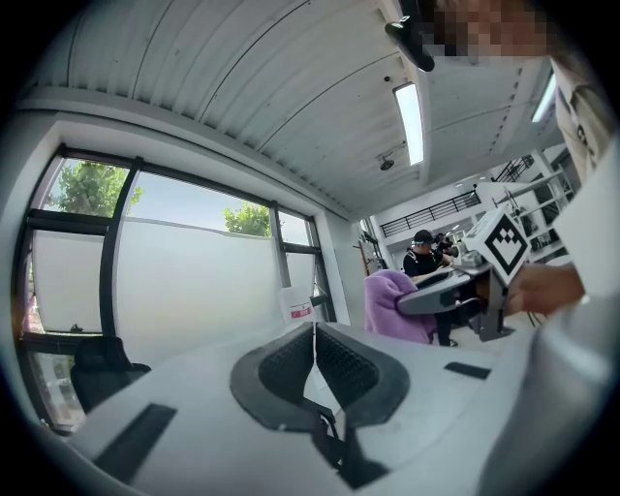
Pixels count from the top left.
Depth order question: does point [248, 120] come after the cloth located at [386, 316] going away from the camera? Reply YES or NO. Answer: YES
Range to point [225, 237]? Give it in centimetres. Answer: About 145.0 cm.
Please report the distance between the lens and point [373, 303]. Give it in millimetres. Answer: Roughly 186 mm.
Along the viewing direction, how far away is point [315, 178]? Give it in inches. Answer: That's 89.7 in.
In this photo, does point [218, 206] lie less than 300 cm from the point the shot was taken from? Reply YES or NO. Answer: YES
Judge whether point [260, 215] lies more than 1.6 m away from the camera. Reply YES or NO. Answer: YES
